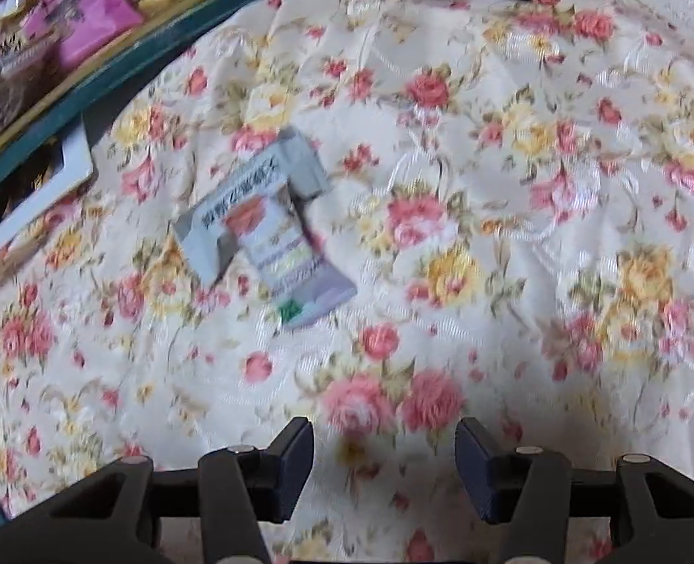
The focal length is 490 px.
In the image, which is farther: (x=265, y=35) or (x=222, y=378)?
(x=265, y=35)

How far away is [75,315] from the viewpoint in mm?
250

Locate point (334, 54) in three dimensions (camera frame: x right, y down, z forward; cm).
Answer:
(-0.9, -12.3, 24.7)

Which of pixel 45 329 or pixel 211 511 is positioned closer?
pixel 211 511

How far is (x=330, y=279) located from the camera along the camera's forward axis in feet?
0.693

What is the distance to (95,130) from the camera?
0.893ft

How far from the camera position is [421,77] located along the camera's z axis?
239mm

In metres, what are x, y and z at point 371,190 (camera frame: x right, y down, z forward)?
(0.011, -0.043, 0.227)

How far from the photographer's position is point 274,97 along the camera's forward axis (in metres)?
0.249

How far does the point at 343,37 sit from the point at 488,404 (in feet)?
0.673

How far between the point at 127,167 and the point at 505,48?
0.217 metres

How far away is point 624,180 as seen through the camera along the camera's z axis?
0.201 metres

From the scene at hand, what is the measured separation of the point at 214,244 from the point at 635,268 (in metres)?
0.190

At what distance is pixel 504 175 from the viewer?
0.216 metres

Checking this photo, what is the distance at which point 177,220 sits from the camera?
0.237 metres

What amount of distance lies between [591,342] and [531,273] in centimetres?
3.9

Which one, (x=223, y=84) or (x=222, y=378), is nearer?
(x=222, y=378)

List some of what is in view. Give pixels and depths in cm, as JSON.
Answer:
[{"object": "larger gold tray", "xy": [99, 74], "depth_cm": 24.7}]
